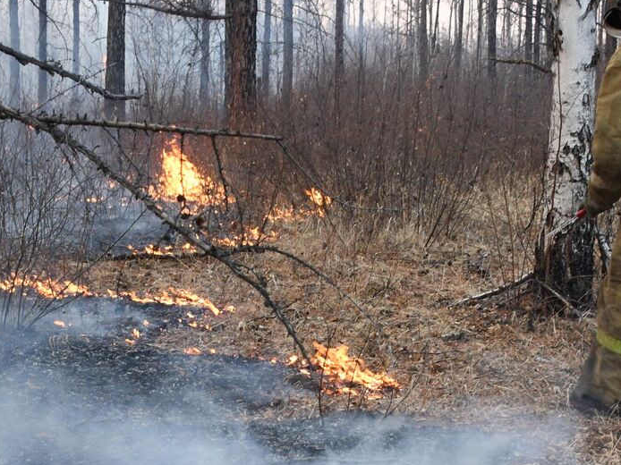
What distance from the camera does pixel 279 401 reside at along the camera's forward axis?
16.0 ft

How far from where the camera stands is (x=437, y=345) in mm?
5674

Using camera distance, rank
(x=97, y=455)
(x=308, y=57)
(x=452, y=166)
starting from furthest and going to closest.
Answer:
(x=308, y=57), (x=452, y=166), (x=97, y=455)

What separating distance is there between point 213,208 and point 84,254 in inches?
72.3

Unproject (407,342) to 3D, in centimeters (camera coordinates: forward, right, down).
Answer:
(574, 66, 75)

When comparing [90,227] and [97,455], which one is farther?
[90,227]

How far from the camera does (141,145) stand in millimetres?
9280

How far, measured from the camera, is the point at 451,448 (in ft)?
14.0

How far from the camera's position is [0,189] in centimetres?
601

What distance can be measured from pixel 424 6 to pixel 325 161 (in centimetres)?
1037

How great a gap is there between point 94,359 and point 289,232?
10.4ft

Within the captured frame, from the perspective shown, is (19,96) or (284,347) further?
(19,96)

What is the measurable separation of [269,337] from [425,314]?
117cm

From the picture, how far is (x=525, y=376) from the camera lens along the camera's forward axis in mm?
5115

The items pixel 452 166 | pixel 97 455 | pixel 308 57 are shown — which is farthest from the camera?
pixel 308 57

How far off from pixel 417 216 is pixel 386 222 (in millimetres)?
391

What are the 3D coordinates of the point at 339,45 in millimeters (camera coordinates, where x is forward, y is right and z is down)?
(13136, 439, -2877)

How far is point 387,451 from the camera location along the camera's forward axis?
4248 mm

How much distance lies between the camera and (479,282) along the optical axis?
698 centimetres

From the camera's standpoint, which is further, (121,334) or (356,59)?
(356,59)

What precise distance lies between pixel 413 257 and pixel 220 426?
11.5 feet

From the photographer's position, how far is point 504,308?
6077 mm

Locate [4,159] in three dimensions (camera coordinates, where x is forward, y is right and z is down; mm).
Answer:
(6480, -2374, -564)
